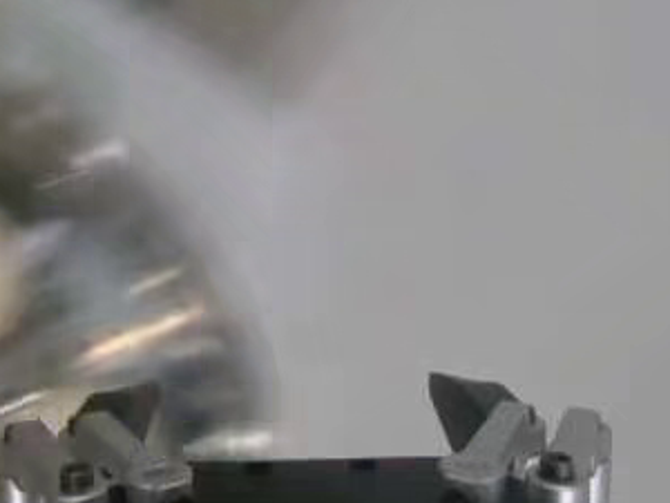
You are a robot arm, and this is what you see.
Estimate the real-world distance between the surface at (554, 280) and the surface at (510, 175). Answer in a sentence.
=> The straight-line distance between the surface at (554, 280) and the surface at (510, 175) is 9.8 centimeters.
I need to know: is the surface at (530, 468) nearer the camera than the surface at (260, 72) is? (yes/no)
=> Yes.
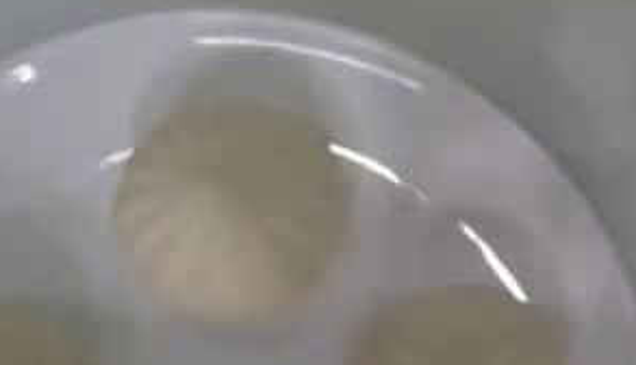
Estimate the real-world distance between the surface at (519, 159) and the surface at (287, 38). Answer in a sentence.
=> The straight-line distance between the surface at (519, 159) and the surface at (287, 38) is 10.0 centimeters.
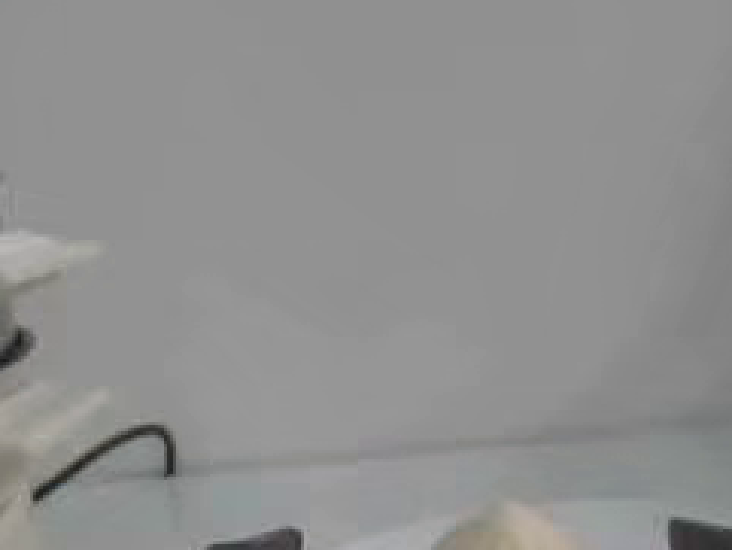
Estimate the real-world distance between the surface at (697, 350) and the surface at (95, 165). Answer in a sentence.
=> The straight-line distance between the surface at (697, 350) and the surface at (95, 165) is 44.5 centimeters.
